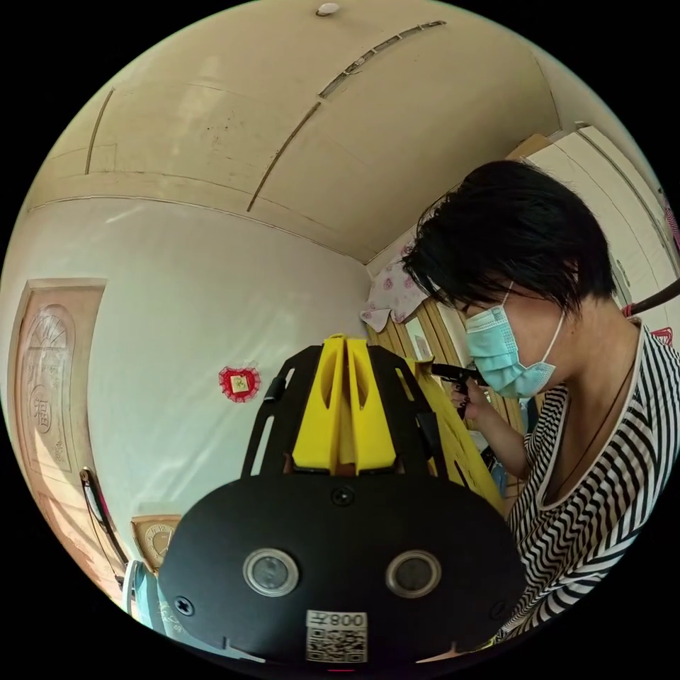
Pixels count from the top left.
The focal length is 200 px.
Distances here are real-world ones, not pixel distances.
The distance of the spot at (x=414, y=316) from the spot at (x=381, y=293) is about fifty-eight centimetres.
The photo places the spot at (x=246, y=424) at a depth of one hundred thirty-seven centimetres.
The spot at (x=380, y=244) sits two hundred sixty-nine centimetres from the camera.
